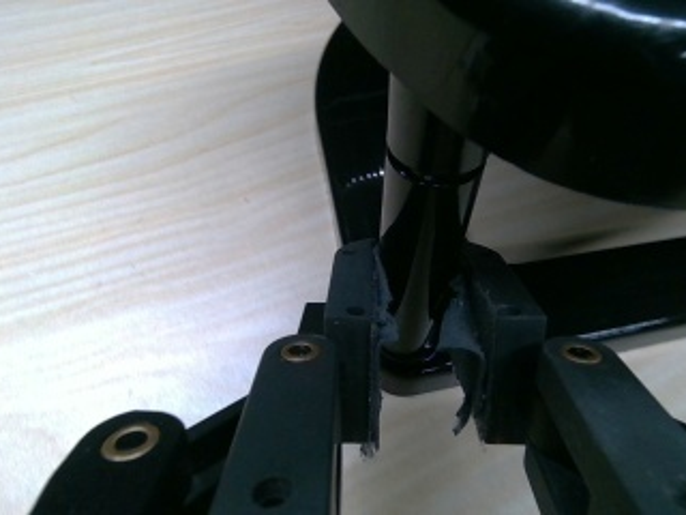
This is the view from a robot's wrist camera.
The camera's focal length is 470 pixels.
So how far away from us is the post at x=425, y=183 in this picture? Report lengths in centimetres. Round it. Estimated at 7 centimetres.
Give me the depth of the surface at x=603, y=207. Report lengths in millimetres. I'd say 163 millimetres.
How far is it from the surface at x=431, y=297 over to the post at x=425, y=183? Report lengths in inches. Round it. It's about 1 inch.
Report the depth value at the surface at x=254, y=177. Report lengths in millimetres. Looks like 179 millimetres.
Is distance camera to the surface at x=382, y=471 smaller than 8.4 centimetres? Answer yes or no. No
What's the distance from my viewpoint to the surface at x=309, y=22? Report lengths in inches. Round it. Roughly 10 inches.
